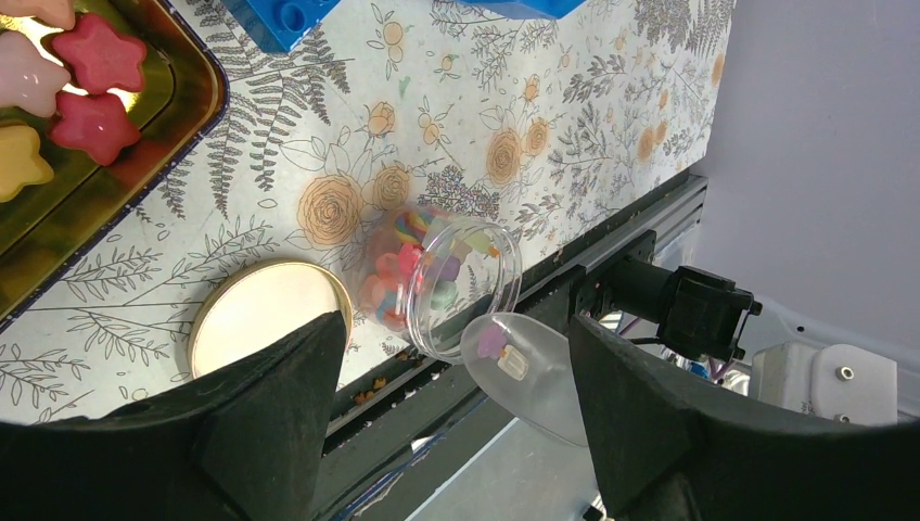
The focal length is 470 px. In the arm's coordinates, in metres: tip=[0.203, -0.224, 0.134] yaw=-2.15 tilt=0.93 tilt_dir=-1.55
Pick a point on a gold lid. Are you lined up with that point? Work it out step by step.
Gold lid: at (279, 293)
Spot straight below the gripper: (267, 235)
Offset right in the picture ≈ 0.001 m
Offset up in the picture ≈ -0.032 m
Picture right, in the arm's axes = (cos(yaw), sin(yaw)) = (cos(-2.15), sin(-2.15)) = (-0.547, -0.837)
Picture up, in the arm's axes = (-sin(yaw), cos(yaw)) = (0.837, -0.547)
Move = offset right × picture right + offset up × picture up = 0.001 × (-0.547, -0.837) + (-0.032) × (0.837, -0.547) = (-0.027, 0.017) m
Goal = tip + move = (0.203, -0.224) + (-0.027, 0.017) = (0.176, -0.207) m
Distance to move = √((-0.027)² + 0.017²) = 0.032 m
Lined up (within 0.02 m)? 0.032 ≥ 0.02, so no
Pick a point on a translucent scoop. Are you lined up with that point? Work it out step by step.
Translucent scoop: at (512, 350)
Spot straight below the gripper: (267, 235)
Offset right in the picture ≈ 0.085 m
Offset up in the picture ≈ -0.068 m
Picture right, in the arm's axes = (cos(yaw), sin(yaw)) = (cos(-2.15), sin(-2.15)) = (-0.547, -0.837)
Picture up, in the arm's axes = (-sin(yaw), cos(yaw)) = (0.837, -0.547)
Move = offset right × picture right + offset up × picture up = 0.085 × (-0.547, -0.837) + (-0.068) × (0.837, -0.547) = (-0.103, -0.034) m
Goal = tip + move = (0.203, -0.224) + (-0.103, -0.034) = (0.100, -0.258) m
Distance to move = √((-0.103)² + (-0.034)²) = 0.108 m
Lined up (within 0.02 m)? 0.108 ≥ 0.02, so no
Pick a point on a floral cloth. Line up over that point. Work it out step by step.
Floral cloth: at (519, 122)
Spot straight below the gripper: (267, 235)
Offset right in the picture ≈ 0.199 m
Offset up in the picture ≈ 0.038 m
Picture right, in the arm's axes = (cos(yaw), sin(yaw)) = (cos(-2.15), sin(-2.15)) = (-0.547, -0.837)
Picture up, in the arm's axes = (-sin(yaw), cos(yaw)) = (0.837, -0.547)
Move = offset right × picture right + offset up × picture up = 0.199 × (-0.547, -0.837) + 0.038 × (0.837, -0.547) = (-0.077, -0.187) m
Goal = tip + move = (0.203, -0.224) + (-0.077, -0.187) = (0.126, -0.411) m
Distance to move = √((-0.077)² + (-0.187)²) = 0.202 m
Lined up to begin with (within 0.02 m)? 0.202 ≥ 0.02, so no
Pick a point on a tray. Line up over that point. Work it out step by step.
Tray: at (62, 212)
Spot straight below the gripper: (267, 235)
Offset right in the picture ≈ -0.075 m
Offset up in the picture ≈ 0.030 m
Picture right, in the arm's axes = (cos(yaw), sin(yaw)) = (cos(-2.15), sin(-2.15)) = (-0.547, -0.837)
Picture up, in the arm's axes = (-sin(yaw), cos(yaw)) = (0.837, -0.547)
Move = offset right × picture right + offset up × picture up = -0.075 × (-0.547, -0.837) + 0.030 × (0.837, -0.547) = (0.066, 0.046) m
Goal = tip + move = (0.203, -0.224) + (0.066, 0.046) = (0.269, -0.178) m
Distance to move = √(0.066² + 0.046²) = 0.080 m
Lined up to begin with (within 0.02 m)? 0.080 ≥ 0.02, so no
